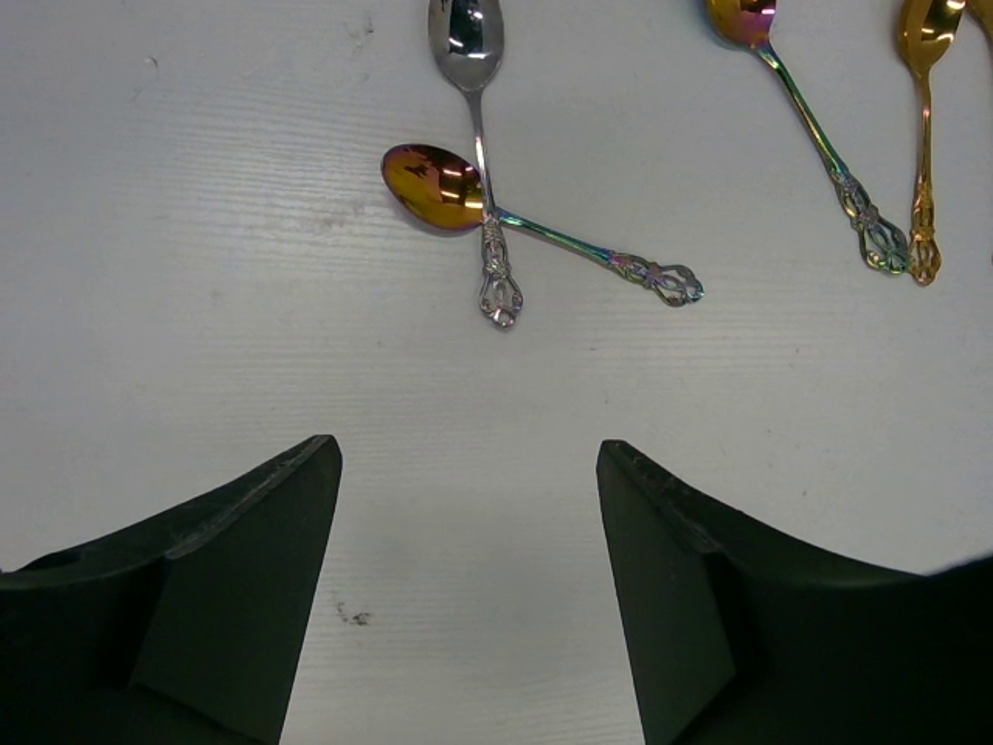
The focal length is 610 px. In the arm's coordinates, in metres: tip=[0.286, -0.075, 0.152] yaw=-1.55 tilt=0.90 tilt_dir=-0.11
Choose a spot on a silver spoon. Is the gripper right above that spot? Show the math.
Silver spoon: pixel (474, 93)
Where the gripper would land: (432, 420)
Offset right in the image ~ 0.018 m
Offset up in the image ~ 0.152 m
Image right, in the arm's axes = (cos(yaw), sin(yaw)) = (cos(-1.55), sin(-1.55)) = (0.021, -1.000)
Image up, in the arm's axes = (-sin(yaw), cos(yaw)) = (1.000, 0.021)
Move = offset right * image right + offset up * image up = 0.018 * (0.021, -1.000) + 0.152 * (1.000, 0.021) = (0.152, -0.015) m
Target = tip + move = (0.286, -0.075) + (0.152, -0.015) = (0.438, -0.090) m
Distance to move = sqrt(0.152**2 + (-0.015)**2) = 0.153 m
Lined up (within 0.02 m)? 0.153 >= 0.02, so no
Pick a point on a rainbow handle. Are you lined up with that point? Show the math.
Rainbow handle: pixel (563, 239)
Where the gripper would land: (432, 420)
Offset right in the image ~ 0.062 m
Offset up in the image ~ 0.086 m
Image right, in the arm's axes = (cos(yaw), sin(yaw)) = (cos(-1.55), sin(-1.55)) = (0.021, -1.000)
Image up, in the arm's axes = (-sin(yaw), cos(yaw)) = (1.000, 0.021)
Move = offset right * image right + offset up * image up = 0.062 * (0.021, -1.000) + 0.086 * (1.000, 0.021) = (0.087, -0.060) m
Target = tip + move = (0.286, -0.075) + (0.087, -0.060) = (0.373, -0.135) m
Distance to move = sqrt(0.087**2 + (-0.060)**2) = 0.106 m
Lined up (within 0.02 m)? 0.106 >= 0.02, so no
